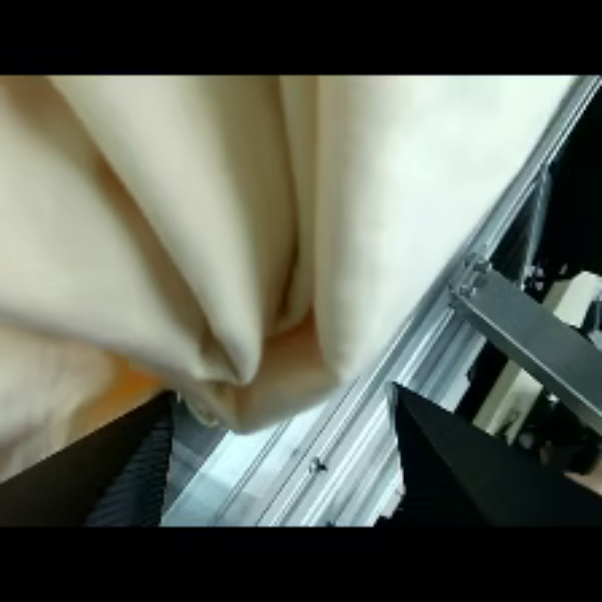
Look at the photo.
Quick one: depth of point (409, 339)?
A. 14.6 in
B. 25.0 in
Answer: A
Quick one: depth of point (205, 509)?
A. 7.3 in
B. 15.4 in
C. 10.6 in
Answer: C
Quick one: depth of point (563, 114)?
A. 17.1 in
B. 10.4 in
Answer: A
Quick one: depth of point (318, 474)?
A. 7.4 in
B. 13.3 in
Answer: B
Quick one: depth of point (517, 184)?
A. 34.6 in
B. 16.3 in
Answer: B
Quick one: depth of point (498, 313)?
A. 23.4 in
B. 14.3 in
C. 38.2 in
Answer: B
